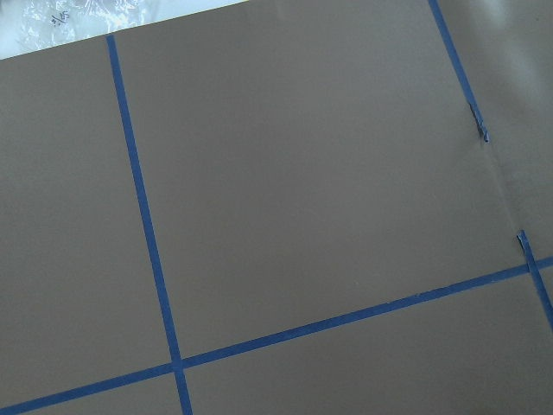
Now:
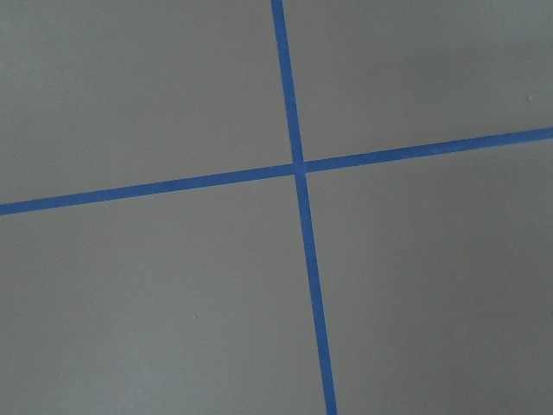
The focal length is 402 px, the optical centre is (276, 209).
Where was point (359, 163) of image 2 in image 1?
[228, 355]
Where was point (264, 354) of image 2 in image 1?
out of view
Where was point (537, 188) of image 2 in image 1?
[376, 357]
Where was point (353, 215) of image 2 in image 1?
[228, 402]
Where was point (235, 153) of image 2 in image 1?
[121, 359]
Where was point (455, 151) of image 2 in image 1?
[305, 334]
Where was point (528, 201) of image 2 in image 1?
[371, 370]
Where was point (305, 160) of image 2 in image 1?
[182, 358]
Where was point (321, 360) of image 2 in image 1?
out of view
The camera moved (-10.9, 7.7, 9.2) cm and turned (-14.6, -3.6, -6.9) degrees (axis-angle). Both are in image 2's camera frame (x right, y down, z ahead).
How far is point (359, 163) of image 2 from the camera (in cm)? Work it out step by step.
In image 1: (228, 355)
Lens distortion: small
With the camera's turn undone = (228, 355) rotated by (14.6, 3.6, 6.9) degrees = (245, 242)
Parallax in x = 245 - 359 = -114 px
Pixels from centre = 245 - 276 = -31 px
Depth = (focal length × move right - pixels from centre × move ahead) / parallax = (402 × (-10.9) - (-31) × 9.2) / (-114) = (-4381.8 - (-285.2)) / (-114) = -4096.6 / (-114) = 35.9 cm
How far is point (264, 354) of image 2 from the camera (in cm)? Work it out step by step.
In image 1: out of view, so can't triangulate
Estimated depth ≈ 37.4 cm
